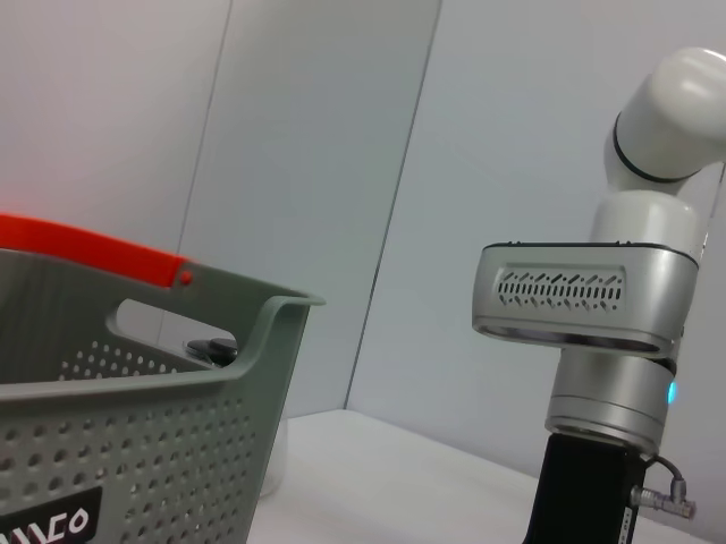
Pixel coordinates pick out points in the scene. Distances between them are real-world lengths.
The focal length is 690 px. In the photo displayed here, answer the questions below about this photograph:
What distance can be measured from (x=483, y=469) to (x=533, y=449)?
0.260 feet

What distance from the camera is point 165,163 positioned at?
59.4 centimetres

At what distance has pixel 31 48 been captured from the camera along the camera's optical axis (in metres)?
0.474

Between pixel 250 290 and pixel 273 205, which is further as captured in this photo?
pixel 273 205

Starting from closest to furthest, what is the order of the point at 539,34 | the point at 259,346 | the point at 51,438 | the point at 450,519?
the point at 51,438
the point at 259,346
the point at 450,519
the point at 539,34

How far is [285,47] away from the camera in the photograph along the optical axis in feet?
2.272

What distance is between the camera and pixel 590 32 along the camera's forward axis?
33.96 inches

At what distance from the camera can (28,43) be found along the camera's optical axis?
1.549 feet

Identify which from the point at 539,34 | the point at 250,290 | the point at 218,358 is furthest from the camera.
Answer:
the point at 539,34

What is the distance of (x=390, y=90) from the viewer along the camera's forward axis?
88.4 cm

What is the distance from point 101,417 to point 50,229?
0.274m

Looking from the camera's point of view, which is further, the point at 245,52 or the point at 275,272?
the point at 275,272

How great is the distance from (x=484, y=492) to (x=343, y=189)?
385mm

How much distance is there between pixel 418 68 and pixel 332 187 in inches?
9.22

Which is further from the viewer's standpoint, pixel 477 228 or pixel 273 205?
pixel 477 228

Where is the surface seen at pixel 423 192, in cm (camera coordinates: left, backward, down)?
(-9.3, -94.3, -11.6)

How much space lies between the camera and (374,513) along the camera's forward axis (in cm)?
61.9

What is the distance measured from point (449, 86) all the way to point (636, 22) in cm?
23.7

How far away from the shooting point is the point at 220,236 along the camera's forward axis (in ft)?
2.210

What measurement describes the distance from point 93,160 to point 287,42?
0.253 meters

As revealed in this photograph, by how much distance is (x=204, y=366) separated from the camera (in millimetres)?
444

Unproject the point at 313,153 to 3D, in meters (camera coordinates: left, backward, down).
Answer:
(0.047, -0.773, -0.138)

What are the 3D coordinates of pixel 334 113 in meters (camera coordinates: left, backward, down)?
(0.025, -0.790, -0.186)
